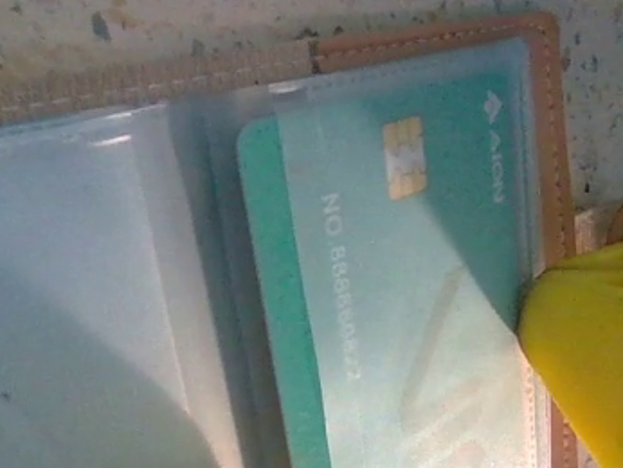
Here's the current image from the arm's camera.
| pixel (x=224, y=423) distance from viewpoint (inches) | 4 |
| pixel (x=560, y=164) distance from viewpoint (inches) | 5 |
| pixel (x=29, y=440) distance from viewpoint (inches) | 3 |
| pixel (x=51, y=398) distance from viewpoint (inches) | 3 |
